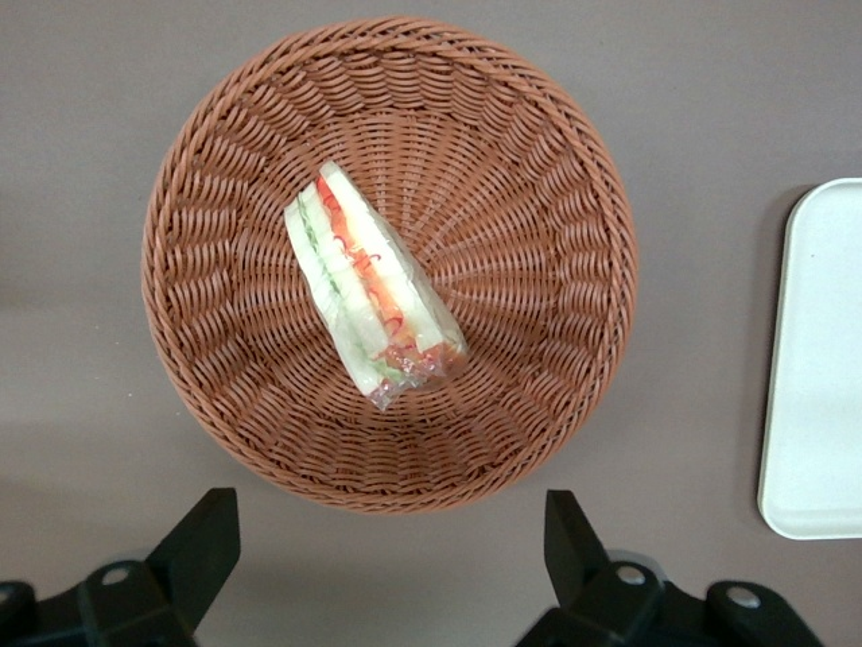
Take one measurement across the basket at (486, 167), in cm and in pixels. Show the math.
Actual span ≈ 28.7 cm
Edges: (143, 265), (635, 265)
Apparent span = 635 - 143 = 492 px
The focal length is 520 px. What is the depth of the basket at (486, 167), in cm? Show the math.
Distance from the camera = focal length * actual span / apparent span = 520 * 28.7 / 492 = 30.3 cm
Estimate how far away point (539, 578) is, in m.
0.409
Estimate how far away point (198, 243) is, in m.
0.323
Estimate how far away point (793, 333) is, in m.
0.374
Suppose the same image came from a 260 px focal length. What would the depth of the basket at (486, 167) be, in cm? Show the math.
Distance from the camera = focal length * actual span / apparent span = 260 * 28.7 / 492 = 15.2 cm
